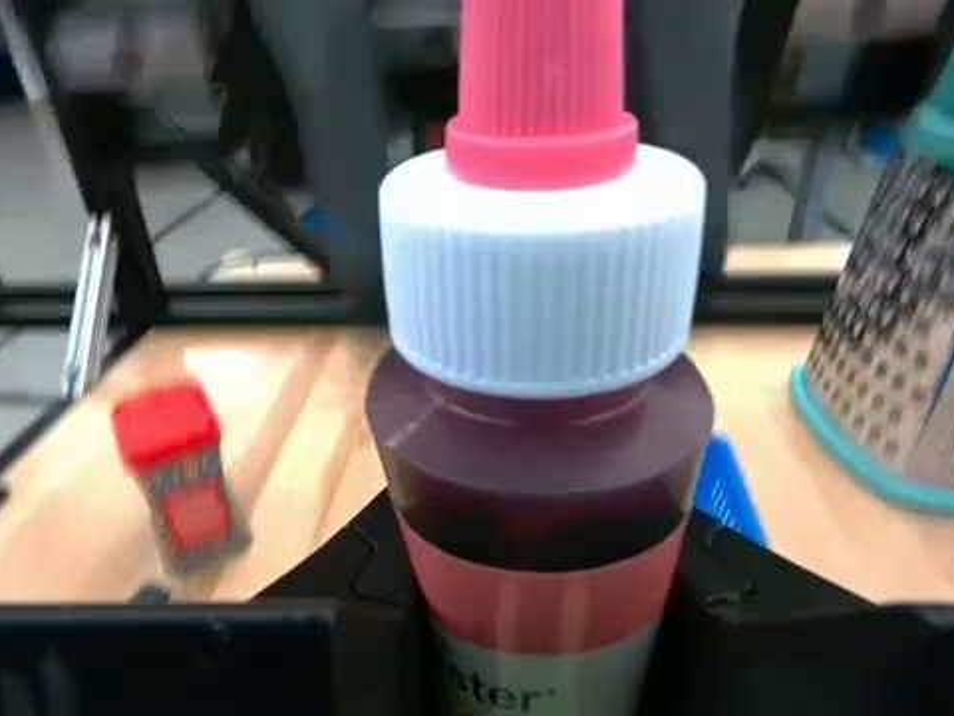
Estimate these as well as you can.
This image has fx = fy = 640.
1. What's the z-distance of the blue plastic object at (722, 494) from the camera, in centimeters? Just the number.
30.3
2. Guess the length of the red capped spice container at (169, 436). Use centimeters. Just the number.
9.8
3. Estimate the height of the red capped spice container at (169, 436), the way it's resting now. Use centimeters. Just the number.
8.4
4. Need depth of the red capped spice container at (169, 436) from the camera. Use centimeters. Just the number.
30.9
